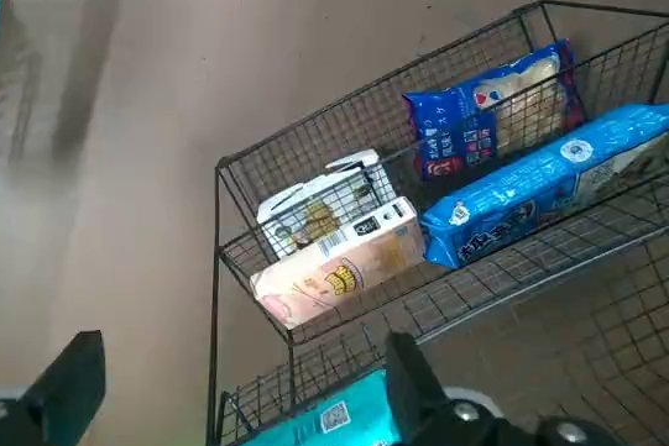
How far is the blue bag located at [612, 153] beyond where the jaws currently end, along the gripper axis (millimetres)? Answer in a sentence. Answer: The fingertips would draw even with the blue bag located at [612, 153] after a forward move of 231 mm.
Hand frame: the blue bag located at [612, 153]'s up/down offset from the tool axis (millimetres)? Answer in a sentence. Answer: To line the gripper up with the blue bag located at [612, 153] in its own frame, it must move 40 mm up.
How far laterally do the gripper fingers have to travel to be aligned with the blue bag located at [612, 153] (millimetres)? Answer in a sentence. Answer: In the left-right direction, the blue bag located at [612, 153] is displaced from the claw by 277 mm to the right.
